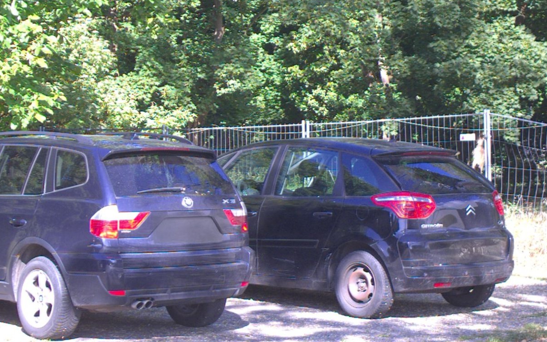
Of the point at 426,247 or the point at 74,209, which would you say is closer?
the point at 74,209

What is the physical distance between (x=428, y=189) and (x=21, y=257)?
388 centimetres

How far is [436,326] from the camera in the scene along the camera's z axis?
1422cm

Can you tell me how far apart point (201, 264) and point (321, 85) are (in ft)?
92.5

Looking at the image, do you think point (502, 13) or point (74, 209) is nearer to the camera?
point (74, 209)

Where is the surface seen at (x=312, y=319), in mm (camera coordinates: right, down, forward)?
(365, 1368, 14451)

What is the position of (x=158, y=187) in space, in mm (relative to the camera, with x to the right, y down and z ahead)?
(-927, 130, 12575)

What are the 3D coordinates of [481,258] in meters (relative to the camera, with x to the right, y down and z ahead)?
(1.91, 0.79, 14.34)

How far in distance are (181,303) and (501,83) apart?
25350 millimetres

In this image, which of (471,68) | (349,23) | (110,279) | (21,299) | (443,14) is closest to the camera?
(110,279)

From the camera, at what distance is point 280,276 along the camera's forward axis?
15.1 m

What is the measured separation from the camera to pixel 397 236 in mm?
14175

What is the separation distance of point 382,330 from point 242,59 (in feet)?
80.7

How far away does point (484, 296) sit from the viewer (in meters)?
15.3

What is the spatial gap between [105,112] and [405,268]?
58.4ft

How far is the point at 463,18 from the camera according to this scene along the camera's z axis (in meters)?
37.4

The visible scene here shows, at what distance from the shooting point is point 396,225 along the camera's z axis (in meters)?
14.1

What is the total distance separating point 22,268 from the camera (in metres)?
13.1

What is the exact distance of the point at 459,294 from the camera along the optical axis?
14.5 m

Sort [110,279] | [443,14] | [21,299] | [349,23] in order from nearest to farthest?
[110,279] < [21,299] < [349,23] < [443,14]

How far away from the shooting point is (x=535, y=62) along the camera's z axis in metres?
36.7

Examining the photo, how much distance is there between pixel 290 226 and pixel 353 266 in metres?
0.85

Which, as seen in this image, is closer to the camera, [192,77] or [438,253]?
[438,253]
